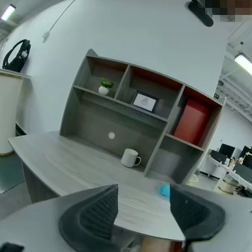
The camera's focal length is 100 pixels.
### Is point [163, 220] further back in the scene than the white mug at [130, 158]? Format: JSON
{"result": false}

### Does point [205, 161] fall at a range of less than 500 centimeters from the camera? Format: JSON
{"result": true}

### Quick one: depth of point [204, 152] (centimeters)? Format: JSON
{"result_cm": 42.0}

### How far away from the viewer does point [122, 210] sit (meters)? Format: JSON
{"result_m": 0.262}

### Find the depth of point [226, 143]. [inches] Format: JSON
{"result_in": 94.9}

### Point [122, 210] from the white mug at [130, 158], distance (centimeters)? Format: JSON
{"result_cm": 31.2}

